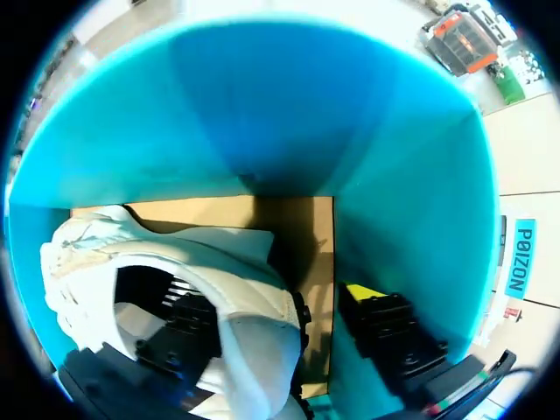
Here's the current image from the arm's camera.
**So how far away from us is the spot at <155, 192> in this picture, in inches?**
4.6in

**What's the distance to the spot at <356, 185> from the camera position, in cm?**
11.8cm

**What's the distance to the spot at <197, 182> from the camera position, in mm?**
106mm

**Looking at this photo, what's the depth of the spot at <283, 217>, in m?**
0.155m

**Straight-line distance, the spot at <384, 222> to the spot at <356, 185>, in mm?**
38mm

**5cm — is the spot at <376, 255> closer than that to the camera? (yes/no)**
No

